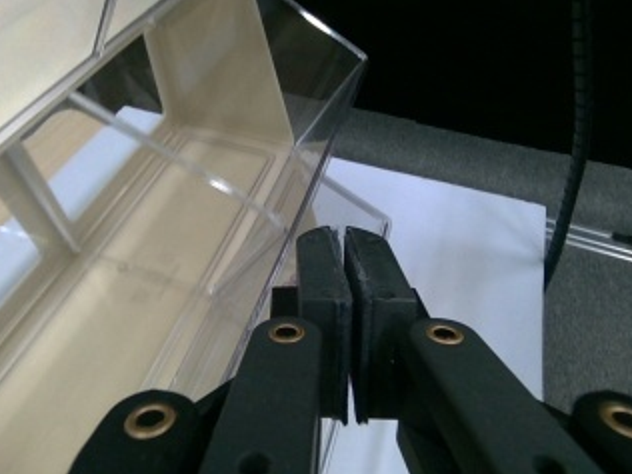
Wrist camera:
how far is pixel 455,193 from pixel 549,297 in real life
86.9 centimetres.

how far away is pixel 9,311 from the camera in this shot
21.6 centimetres.

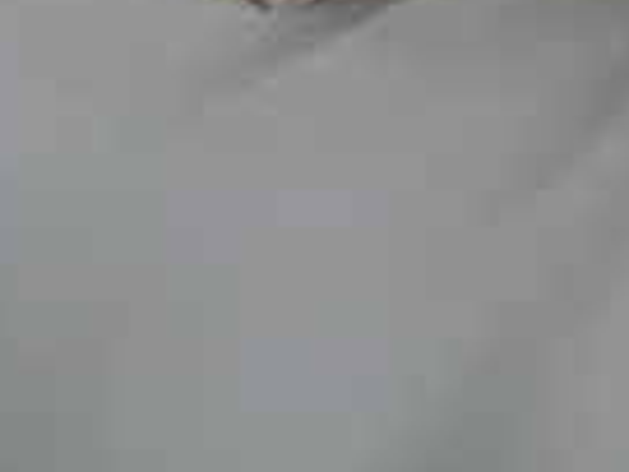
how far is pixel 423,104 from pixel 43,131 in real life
9.4 centimetres.

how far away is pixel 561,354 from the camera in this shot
20.5 centimetres.

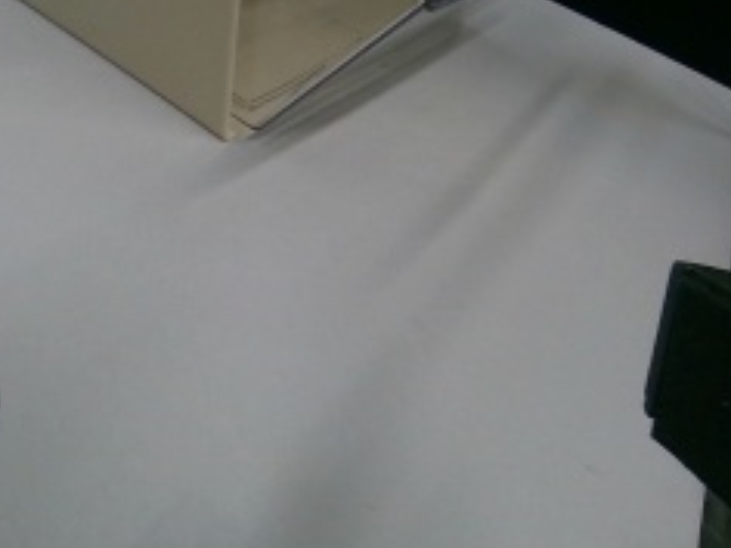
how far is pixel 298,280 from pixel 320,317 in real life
1.6 centimetres.

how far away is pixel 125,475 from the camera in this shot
14.9 centimetres.

